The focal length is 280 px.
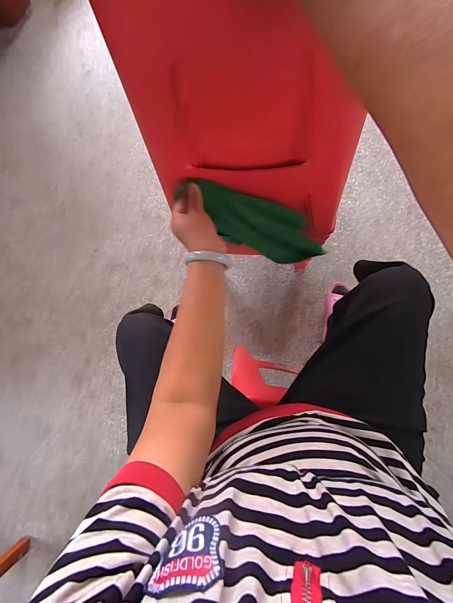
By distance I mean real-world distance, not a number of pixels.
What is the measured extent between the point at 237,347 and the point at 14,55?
1531 millimetres

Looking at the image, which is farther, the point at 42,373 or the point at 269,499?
the point at 42,373

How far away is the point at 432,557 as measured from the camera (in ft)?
0.580

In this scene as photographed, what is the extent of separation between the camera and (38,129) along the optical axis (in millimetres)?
1149

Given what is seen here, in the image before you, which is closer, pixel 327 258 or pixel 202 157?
pixel 202 157

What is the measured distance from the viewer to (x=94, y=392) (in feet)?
3.572

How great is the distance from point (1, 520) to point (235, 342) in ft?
3.833

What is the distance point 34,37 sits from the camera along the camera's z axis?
45.90 inches

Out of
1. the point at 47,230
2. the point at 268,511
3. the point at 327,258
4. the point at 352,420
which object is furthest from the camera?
the point at 47,230

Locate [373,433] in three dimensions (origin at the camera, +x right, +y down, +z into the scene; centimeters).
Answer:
(20.8, 18.7, 38.9)

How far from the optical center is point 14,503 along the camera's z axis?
3.577 feet

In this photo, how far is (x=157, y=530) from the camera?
0.209m

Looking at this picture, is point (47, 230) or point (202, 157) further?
point (47, 230)

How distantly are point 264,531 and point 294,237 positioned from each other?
468mm

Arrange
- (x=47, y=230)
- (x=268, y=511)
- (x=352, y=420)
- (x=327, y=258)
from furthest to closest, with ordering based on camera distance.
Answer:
(x=47, y=230)
(x=327, y=258)
(x=352, y=420)
(x=268, y=511)

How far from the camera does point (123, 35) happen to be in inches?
10.25

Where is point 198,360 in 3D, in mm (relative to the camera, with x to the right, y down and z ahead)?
(-37, 77, 357)

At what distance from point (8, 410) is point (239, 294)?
106.9cm

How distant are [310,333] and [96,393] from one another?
863 mm

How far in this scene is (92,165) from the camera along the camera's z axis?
113.8cm

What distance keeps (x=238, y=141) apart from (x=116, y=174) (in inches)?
37.38

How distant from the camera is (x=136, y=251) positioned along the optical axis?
43.68 inches

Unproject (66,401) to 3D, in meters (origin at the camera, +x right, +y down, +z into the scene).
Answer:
(-0.626, 0.393, 1.078)
